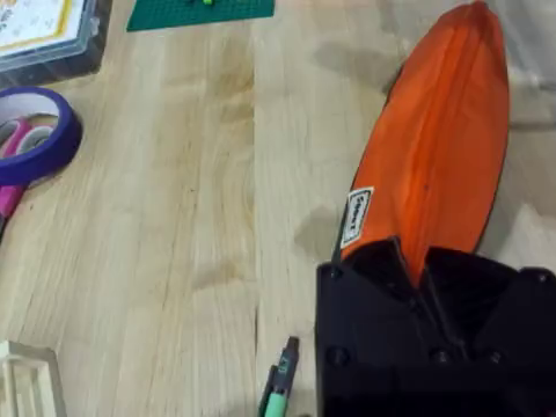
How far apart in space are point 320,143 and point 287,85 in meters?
0.074

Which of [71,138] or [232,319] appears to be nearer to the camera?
[232,319]

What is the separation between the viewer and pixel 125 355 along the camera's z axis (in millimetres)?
290

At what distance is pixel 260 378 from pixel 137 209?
0.554 feet

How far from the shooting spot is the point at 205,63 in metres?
0.418

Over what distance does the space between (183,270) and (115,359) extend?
0.237 feet

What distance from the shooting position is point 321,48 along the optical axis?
1.289ft

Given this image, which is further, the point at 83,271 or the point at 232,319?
the point at 83,271

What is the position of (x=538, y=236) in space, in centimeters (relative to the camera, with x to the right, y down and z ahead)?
(16.9, 1.8, 26.3)

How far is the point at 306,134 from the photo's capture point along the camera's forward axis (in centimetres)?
34.7

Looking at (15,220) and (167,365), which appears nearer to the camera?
(167,365)

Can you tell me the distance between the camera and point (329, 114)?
35.2cm

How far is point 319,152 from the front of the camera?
33.5 centimetres

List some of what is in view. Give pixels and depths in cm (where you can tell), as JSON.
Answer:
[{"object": "green pen", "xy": [278, 382], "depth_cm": 25.1}, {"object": "clear box", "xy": [30, 35]}, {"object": "purple tape roll", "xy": [14, 134], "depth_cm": 40.8}]

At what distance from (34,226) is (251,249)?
19.0 cm

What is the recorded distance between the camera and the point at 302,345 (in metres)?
0.265

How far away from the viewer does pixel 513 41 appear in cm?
34.7

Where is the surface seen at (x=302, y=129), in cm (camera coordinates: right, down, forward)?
(2.1, -6.6, 35.0)
